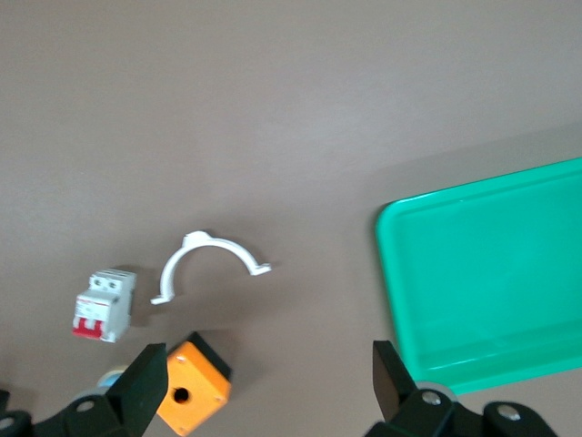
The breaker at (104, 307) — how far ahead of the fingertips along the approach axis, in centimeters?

22.3 centimeters

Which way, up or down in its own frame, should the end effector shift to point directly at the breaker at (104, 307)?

down

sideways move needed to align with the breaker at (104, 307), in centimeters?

left: 19.9 centimeters

